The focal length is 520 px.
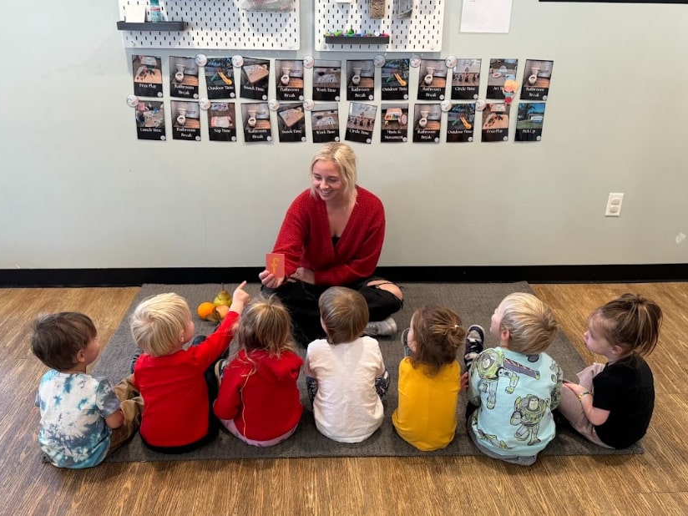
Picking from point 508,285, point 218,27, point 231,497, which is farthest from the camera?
point 508,285

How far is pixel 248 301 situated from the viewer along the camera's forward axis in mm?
2015

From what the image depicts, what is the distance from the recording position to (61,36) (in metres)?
2.41

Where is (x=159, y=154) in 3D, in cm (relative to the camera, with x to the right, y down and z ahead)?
(-95, -53, 265)

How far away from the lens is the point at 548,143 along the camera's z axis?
107 inches

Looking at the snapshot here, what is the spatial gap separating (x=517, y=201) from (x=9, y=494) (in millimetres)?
2568

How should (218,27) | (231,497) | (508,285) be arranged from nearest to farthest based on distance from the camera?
(231,497) < (218,27) < (508,285)

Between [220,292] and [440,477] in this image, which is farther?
[220,292]

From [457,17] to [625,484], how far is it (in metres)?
2.06

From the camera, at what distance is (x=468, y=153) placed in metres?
2.72

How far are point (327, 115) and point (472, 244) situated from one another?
3.57 ft

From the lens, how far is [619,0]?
245 cm

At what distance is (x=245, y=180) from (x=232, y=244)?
38 cm

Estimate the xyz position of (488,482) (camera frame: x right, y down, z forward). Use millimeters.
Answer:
(480, 743, 1716)

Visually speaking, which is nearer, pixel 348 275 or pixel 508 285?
pixel 348 275

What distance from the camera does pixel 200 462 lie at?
1.77 m

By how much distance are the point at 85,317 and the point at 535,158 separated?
2.26m

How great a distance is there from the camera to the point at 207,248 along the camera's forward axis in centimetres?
289

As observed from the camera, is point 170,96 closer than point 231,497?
No

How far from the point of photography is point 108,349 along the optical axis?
2.35m

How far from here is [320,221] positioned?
7.88 feet

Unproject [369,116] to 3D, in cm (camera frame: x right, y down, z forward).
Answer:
(13, -71, 261)

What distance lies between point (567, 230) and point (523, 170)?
468mm
